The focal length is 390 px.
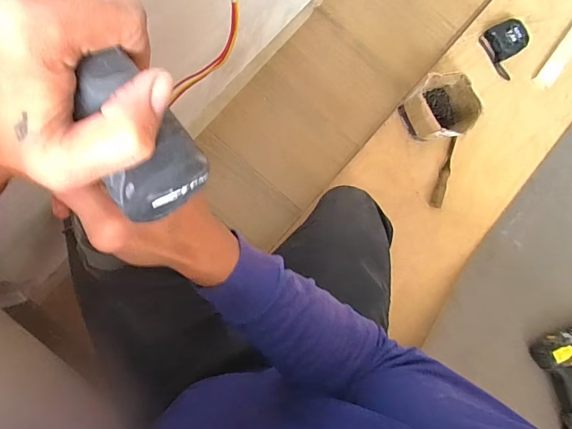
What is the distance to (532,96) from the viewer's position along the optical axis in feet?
3.142

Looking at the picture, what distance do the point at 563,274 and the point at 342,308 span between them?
0.828 m

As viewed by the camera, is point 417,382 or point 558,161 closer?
point 417,382

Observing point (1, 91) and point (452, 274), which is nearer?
point (1, 91)

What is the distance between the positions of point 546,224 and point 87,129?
1111mm

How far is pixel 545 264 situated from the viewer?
0.987 m

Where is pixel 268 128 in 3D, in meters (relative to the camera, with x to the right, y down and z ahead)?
(-0.041, -0.194, 0.867)

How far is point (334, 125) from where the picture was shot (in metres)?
0.886

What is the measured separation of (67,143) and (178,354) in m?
0.447

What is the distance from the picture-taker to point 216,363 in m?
0.525

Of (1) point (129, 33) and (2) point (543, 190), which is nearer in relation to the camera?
(1) point (129, 33)

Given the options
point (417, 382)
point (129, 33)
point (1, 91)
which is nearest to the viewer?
point (1, 91)

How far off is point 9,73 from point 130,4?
5.8 cm

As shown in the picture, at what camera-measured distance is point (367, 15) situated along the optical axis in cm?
92.7

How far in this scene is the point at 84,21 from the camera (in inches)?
5.69

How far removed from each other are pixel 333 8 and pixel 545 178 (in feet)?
2.187

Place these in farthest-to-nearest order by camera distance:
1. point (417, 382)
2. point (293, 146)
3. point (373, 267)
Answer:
point (293, 146), point (373, 267), point (417, 382)

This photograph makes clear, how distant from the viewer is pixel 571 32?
0.955m

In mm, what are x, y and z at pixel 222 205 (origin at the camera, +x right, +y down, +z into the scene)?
(-141, -22, 846)

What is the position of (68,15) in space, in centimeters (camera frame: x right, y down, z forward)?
(-8.2, -7.5, 13.9)

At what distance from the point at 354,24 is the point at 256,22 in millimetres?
310

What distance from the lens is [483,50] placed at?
95.0 cm

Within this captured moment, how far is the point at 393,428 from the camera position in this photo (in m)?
0.286
